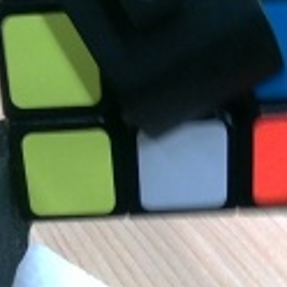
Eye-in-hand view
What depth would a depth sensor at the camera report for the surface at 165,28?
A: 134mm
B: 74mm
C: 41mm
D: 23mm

B

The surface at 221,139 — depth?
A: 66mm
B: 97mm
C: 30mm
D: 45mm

B

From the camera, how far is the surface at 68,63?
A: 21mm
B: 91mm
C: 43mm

B

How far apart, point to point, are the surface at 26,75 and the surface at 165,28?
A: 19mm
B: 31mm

B

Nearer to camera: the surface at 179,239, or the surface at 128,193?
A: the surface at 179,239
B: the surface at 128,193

B

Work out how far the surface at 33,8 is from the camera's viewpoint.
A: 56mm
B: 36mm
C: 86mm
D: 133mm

C

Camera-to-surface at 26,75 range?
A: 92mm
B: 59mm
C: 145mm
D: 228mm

A

